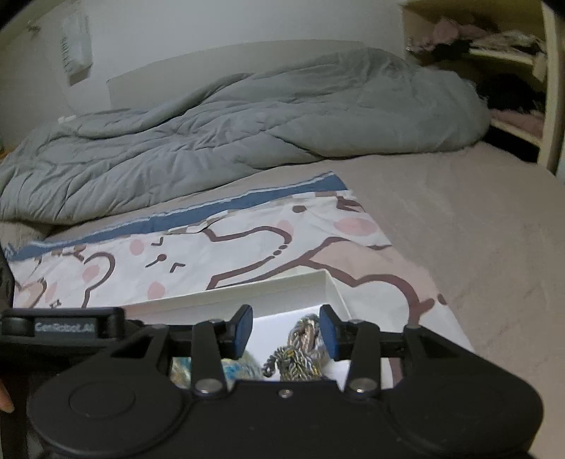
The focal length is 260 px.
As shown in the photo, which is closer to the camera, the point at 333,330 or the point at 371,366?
the point at 371,366

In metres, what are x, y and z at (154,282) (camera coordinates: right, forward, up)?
(-0.198, 0.350, -0.055)

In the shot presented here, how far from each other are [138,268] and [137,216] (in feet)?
0.757

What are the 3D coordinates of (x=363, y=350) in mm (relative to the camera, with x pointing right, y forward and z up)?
(23, 74, -32)

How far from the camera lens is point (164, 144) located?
67.5 centimetres

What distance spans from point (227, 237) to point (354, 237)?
0.194m

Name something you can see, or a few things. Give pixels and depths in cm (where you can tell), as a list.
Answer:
- pouch (243,365)
- grey duvet (229,134): 61.2 cm
- cord (300,356)

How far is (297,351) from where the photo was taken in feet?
0.657

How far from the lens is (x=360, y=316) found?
25.0 centimetres

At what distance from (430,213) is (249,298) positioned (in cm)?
34.3

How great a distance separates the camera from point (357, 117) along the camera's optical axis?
25.53 inches

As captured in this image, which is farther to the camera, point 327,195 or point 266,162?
point 266,162

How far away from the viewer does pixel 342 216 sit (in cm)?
40.4

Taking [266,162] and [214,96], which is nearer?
[266,162]

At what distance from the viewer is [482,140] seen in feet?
2.265

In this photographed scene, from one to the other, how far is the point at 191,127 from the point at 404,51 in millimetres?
1070

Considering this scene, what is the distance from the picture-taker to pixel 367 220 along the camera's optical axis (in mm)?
388

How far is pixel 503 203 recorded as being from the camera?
0.410 metres
